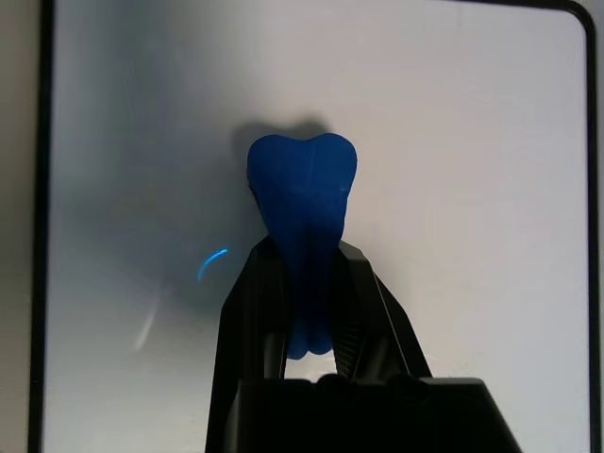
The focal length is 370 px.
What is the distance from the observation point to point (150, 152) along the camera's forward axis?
14.1 centimetres

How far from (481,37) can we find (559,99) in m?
0.054

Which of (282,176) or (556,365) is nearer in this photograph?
(282,176)

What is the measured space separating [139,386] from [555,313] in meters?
0.205

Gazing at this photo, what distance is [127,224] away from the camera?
0.467ft

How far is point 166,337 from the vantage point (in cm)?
14.9

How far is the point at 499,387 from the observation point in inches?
7.40

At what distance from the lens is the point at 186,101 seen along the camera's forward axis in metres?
0.141

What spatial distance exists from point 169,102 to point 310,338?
0.335 feet

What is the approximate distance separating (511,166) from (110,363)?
199 millimetres

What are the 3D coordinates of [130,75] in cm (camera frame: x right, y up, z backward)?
(-6.2, 5.7, -13.9)

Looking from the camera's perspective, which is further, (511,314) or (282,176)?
(511,314)

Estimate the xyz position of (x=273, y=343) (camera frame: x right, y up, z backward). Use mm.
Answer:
(-6, -29, -91)

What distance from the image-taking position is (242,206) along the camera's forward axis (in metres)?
0.151

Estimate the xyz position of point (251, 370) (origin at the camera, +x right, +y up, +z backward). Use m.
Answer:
(-0.010, -0.031, -0.080)

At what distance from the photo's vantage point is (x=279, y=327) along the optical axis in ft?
0.304

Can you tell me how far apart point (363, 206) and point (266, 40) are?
0.256 ft

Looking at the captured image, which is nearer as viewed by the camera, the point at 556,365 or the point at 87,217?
the point at 87,217

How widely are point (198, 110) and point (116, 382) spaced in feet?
0.367

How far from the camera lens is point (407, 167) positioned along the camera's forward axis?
163 mm

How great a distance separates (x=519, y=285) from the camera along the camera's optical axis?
18.6 cm
